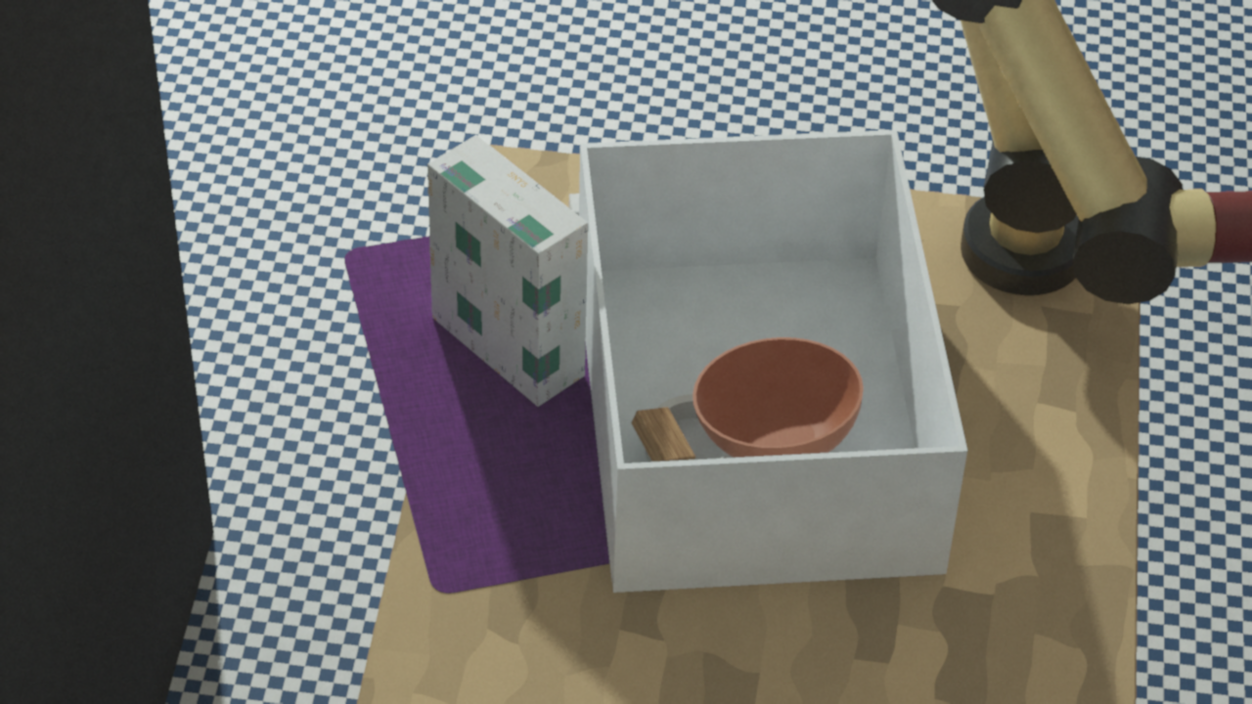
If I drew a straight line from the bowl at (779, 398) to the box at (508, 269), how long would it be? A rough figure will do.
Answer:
The bowl at (779, 398) and the box at (508, 269) are 0.3m apart.
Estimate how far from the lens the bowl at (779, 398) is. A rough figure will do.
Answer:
The camera depth at the bowl at (779, 398) is 2.7m.
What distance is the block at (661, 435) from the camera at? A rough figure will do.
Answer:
Measured from the camera, the block at (661, 435) is 2.7m away.
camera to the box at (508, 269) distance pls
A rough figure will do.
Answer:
From where the picture was taken, the box at (508, 269) is about 2.7m away.
